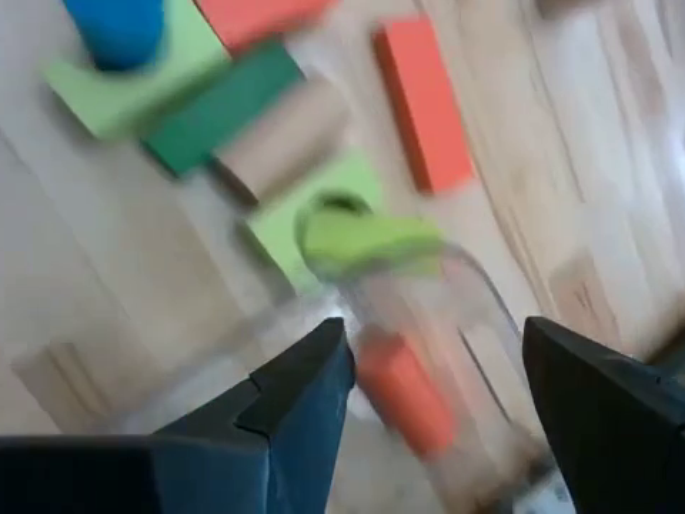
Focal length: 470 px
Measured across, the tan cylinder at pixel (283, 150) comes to 29 millimetres.
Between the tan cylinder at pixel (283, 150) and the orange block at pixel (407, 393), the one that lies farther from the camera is the orange block.
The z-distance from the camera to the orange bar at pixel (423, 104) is 242 millimetres.
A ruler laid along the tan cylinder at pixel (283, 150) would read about 63 millimetres.
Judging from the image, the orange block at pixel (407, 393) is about 73 millimetres long.
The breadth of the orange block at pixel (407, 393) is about 32 millimetres.
